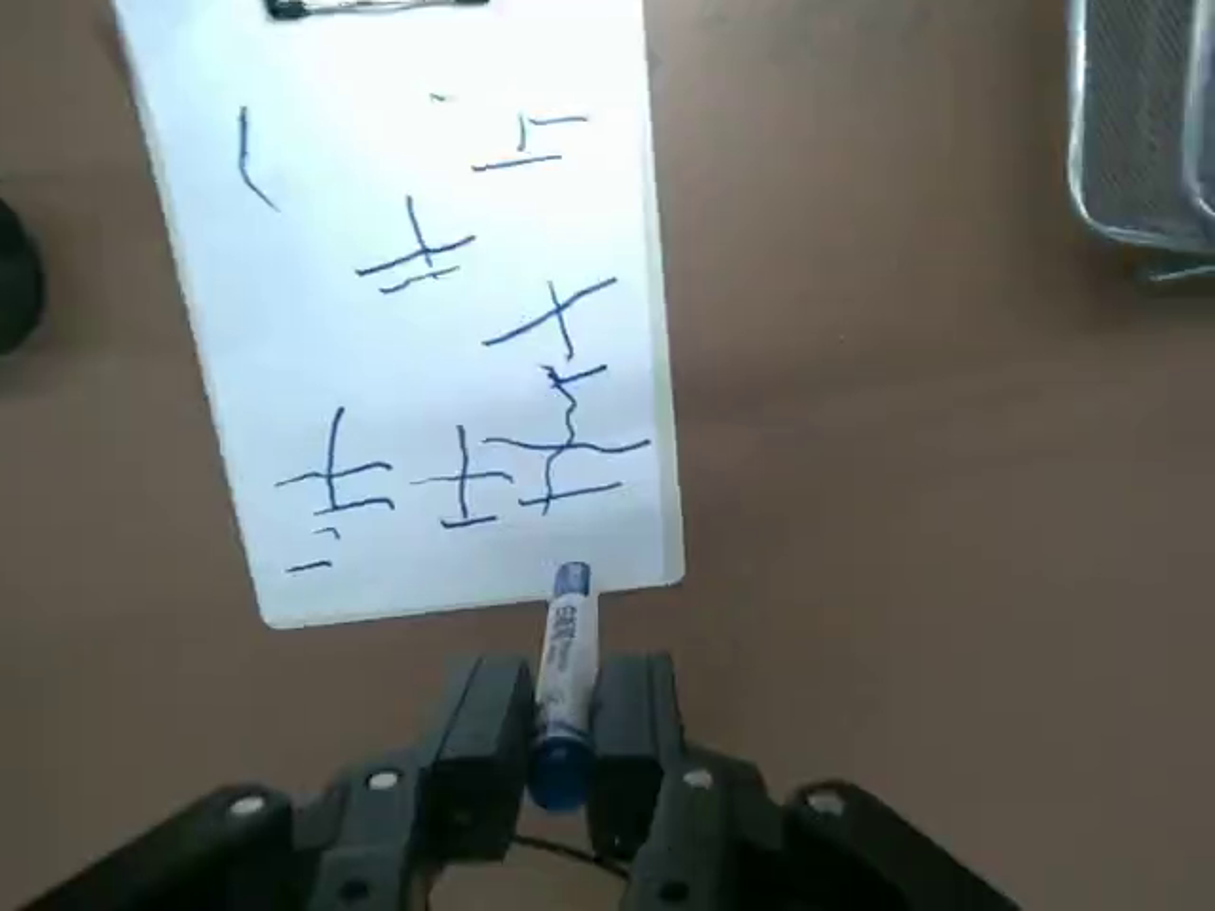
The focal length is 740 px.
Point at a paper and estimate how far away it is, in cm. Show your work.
Position in the image: (411, 209)
Opposite edges: (190, 314), (661, 278)
Size in the image = sqrt((661 - 190)**2 + (314 - 278)**2) = 472 px
True size ~ 22.3 cm
Depth = focal length * true size / size in the image = 740 * 22.3 / 472 = 35.0 cm
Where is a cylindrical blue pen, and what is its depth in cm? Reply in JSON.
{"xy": [562, 754], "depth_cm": 12.6}
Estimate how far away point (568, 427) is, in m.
0.367
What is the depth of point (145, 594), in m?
0.377
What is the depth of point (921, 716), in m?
0.424
